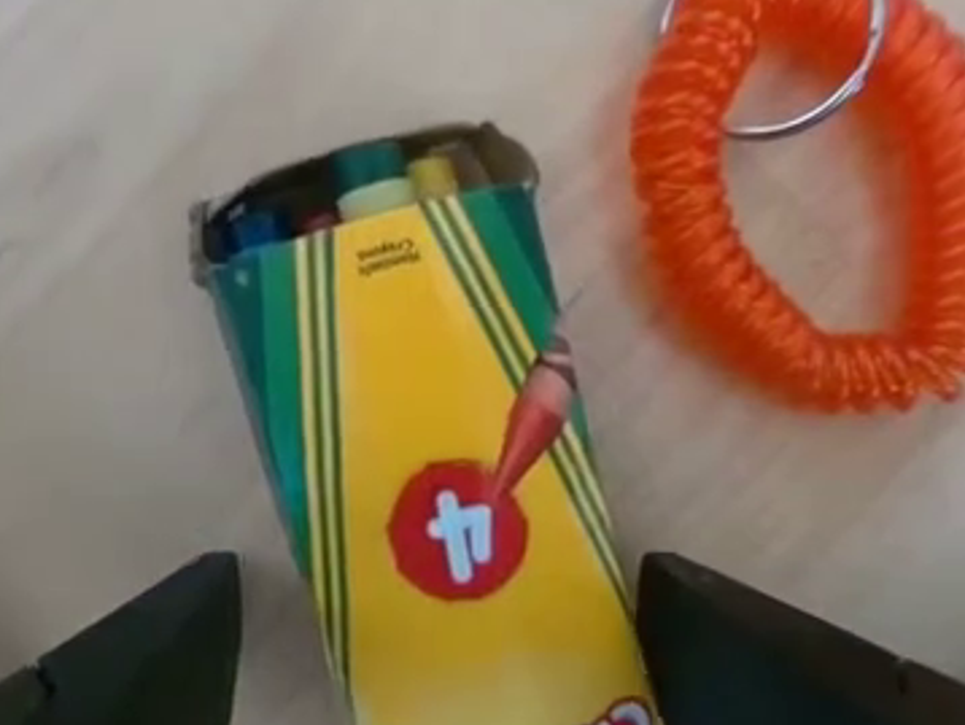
### Is the gripper more to the left than the orange coil is?
Yes.

### Tell me how far the end effector's fingertips are from the yellow-and-green crayon box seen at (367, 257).
Roughly 4.3 centimetres.

### How much does the wrist need to advance for the fingertips to be even with the orange coil?
Roughly 1.7 centimetres.

